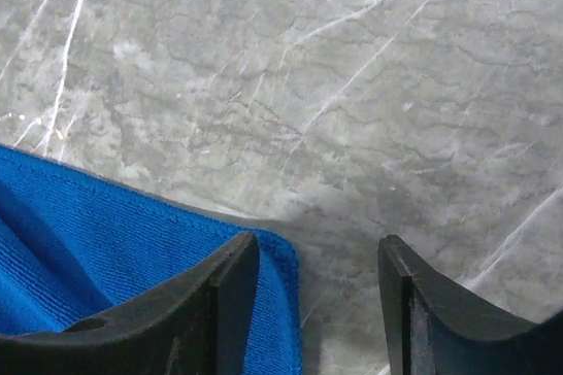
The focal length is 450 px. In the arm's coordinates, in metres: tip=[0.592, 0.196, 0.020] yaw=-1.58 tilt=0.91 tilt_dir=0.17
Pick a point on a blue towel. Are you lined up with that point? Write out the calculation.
Blue towel: at (27, 244)
Going straight down, the gripper lands at: (324, 242)
Offset right in the image: about -0.129 m
Offset up in the image: about -0.003 m
Image right, in the arm's axes = (cos(yaw), sin(yaw)) = (cos(-1.58), sin(-1.58)) = (-0.009, -1.000)
Image up, in the arm's axes = (-sin(yaw), cos(yaw)) = (1.000, -0.009)
Move = offset right * image right + offset up * image up = -0.129 * (-0.009, -1.000) + (-0.003) * (1.000, -0.009) = (-0.002, 0.129) m
Target = tip + move = (0.592, 0.196) + (-0.002, 0.129) = (0.590, 0.325) m
Distance to move = sqrt((-0.002)^2 + 0.129^2) = 0.129 m
Lined up (within 0.02 m)? 0.129 >= 0.02, so no
